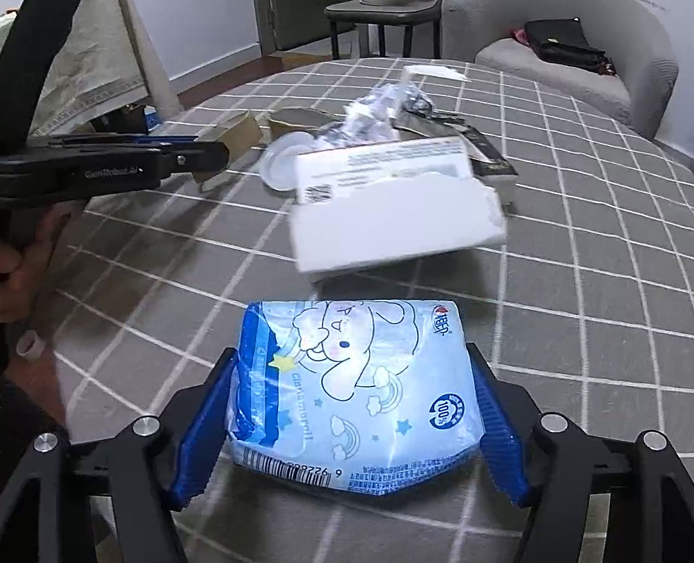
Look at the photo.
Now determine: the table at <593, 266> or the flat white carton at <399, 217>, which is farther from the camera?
table
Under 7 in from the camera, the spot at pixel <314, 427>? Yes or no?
Yes
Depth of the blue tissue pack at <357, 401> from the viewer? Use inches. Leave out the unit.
4.0
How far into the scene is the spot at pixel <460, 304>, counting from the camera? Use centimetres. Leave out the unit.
16.0
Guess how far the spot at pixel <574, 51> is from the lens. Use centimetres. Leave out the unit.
84.3
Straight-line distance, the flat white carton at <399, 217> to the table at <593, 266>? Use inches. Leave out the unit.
4.7
